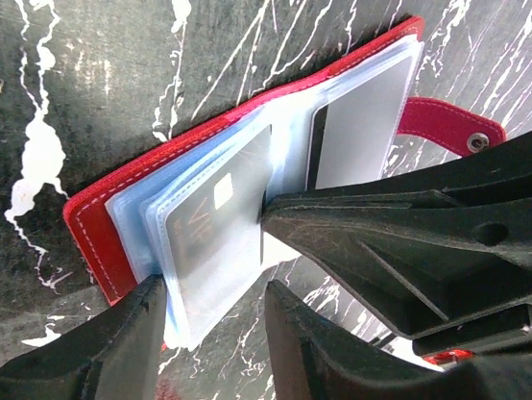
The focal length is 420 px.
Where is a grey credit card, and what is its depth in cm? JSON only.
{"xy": [208, 221], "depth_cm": 14.5}
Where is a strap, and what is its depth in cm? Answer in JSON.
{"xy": [435, 120], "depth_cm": 18.7}
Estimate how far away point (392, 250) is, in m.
0.154
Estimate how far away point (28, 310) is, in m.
0.132
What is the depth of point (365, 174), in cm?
19.7
